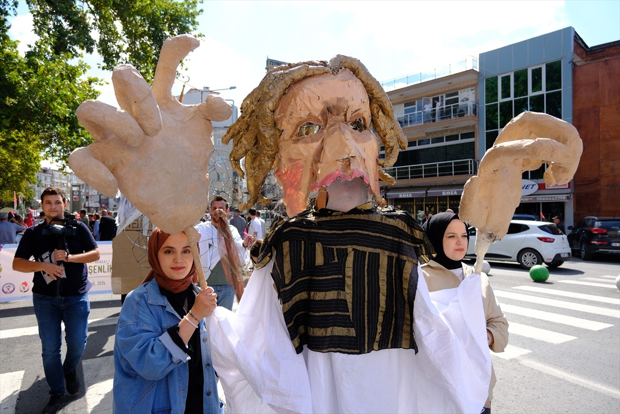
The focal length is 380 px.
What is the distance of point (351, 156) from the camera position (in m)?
1.47

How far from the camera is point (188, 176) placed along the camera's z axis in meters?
1.52

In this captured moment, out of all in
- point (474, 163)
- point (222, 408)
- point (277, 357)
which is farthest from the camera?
point (474, 163)

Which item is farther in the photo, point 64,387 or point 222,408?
point 64,387

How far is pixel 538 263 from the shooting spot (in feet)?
32.5

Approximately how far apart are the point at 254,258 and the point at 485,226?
110 cm

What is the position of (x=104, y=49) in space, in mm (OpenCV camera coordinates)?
(-4617, -3537, 8562)

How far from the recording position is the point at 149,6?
896 centimetres

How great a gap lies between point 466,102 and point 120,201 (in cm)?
2007

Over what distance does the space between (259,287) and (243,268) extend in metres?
1.11

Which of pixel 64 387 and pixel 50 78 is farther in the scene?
pixel 50 78

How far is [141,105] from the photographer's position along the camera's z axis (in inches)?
52.8

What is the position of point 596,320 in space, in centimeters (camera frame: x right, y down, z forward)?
(425, 167, 564)

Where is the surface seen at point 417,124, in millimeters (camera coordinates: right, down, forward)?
(6205, -4747, 21938)

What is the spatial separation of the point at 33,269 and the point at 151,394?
228cm

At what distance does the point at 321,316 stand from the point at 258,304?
0.27m

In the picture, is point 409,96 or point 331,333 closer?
point 331,333

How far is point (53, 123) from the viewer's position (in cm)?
661

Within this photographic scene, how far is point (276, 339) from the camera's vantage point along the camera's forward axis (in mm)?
1490

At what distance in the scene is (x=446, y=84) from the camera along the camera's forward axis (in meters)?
21.2

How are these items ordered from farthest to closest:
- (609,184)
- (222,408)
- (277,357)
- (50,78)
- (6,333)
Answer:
(609,184) → (50,78) → (6,333) → (222,408) → (277,357)

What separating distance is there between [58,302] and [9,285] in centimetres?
513

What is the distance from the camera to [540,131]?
172 cm
